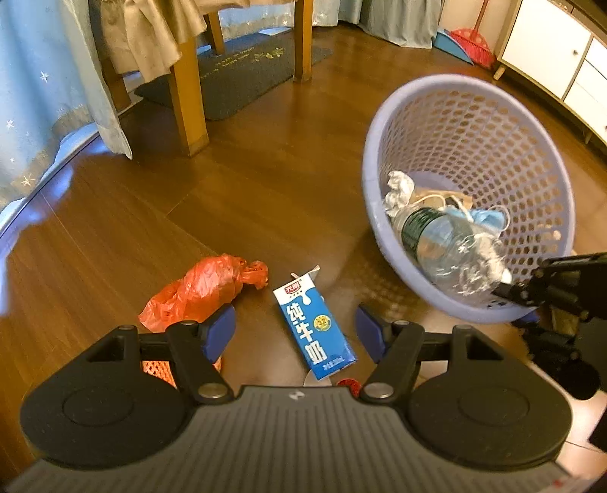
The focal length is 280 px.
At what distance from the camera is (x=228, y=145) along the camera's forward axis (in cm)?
50.9

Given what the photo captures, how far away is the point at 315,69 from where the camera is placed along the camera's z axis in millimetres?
712

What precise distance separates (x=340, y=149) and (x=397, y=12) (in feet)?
2.972

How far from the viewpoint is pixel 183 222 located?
41.3cm

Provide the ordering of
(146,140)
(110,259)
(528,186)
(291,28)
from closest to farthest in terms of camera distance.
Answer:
(528,186) < (110,259) < (146,140) < (291,28)

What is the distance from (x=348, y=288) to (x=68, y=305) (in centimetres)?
43.3

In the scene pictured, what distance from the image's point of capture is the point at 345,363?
27.3 centimetres

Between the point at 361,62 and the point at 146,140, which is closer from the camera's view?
the point at 146,140

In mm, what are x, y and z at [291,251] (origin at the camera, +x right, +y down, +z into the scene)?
(-8, 15, 398)

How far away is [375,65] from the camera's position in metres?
0.772

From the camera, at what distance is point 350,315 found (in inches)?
13.88

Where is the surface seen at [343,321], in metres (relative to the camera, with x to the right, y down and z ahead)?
(0.060, 0.104, 0.348)

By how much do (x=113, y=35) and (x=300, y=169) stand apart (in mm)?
420

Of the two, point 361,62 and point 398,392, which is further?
point 361,62

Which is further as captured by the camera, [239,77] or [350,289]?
[239,77]

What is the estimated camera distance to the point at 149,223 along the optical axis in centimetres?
40.9

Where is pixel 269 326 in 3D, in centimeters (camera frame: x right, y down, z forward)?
(-3.5, 10.7, 34.1)

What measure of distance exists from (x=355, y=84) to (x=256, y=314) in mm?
652

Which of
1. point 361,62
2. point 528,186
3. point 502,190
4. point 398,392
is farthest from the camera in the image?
point 361,62

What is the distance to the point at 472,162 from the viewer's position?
0.308m

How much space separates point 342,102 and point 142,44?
48.0 cm

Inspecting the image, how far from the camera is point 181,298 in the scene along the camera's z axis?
288mm

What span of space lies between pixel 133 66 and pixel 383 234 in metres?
0.436
